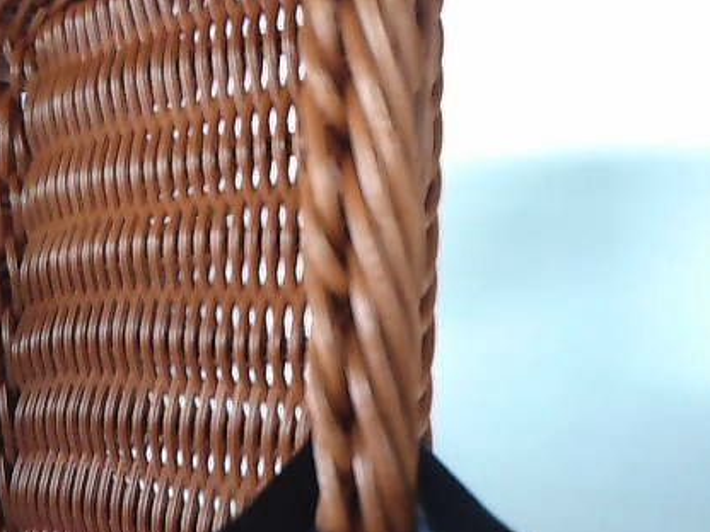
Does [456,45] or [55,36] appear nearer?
[55,36]

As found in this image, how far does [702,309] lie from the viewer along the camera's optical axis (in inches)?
13.86

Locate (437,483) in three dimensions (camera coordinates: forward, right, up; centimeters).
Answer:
(10.4, 1.1, -3.0)

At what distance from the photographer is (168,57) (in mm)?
228

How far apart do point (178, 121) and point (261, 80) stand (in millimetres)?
31

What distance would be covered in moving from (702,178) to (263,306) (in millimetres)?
278

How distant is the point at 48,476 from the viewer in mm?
238

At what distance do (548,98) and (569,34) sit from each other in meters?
0.048

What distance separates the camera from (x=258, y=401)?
193 millimetres

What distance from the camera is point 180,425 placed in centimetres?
20.8

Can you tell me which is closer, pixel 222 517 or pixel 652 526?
pixel 222 517

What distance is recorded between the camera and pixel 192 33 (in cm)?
22.4

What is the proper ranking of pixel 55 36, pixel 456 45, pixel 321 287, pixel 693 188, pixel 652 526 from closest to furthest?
pixel 321 287 → pixel 55 36 → pixel 652 526 → pixel 693 188 → pixel 456 45

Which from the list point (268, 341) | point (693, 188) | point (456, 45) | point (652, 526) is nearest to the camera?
point (268, 341)

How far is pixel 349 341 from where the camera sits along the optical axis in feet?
0.323

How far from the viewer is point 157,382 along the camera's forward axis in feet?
0.710

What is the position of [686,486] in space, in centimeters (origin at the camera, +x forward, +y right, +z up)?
(31.7, 13.8, -9.2)

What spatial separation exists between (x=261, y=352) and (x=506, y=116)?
0.304 metres

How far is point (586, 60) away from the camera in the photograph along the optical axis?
0.454m

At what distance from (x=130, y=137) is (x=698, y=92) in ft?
1.020

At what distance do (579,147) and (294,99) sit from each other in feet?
0.868

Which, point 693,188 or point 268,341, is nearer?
point 268,341

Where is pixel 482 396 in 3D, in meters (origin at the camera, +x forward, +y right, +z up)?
(0.372, 0.062, -0.064)
